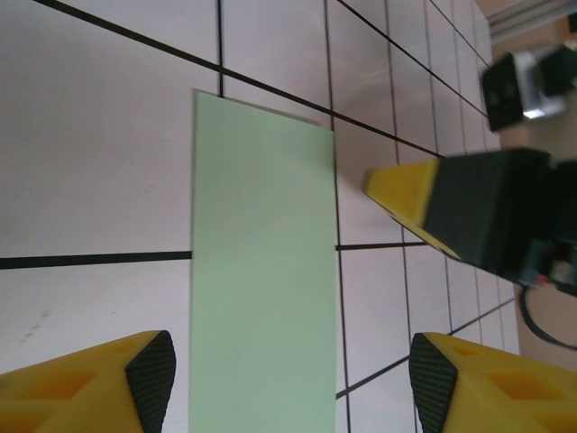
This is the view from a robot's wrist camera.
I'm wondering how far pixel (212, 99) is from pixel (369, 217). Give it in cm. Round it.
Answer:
16 cm
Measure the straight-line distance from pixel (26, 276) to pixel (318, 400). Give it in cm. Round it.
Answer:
18 cm
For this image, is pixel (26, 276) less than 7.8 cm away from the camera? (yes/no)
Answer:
no
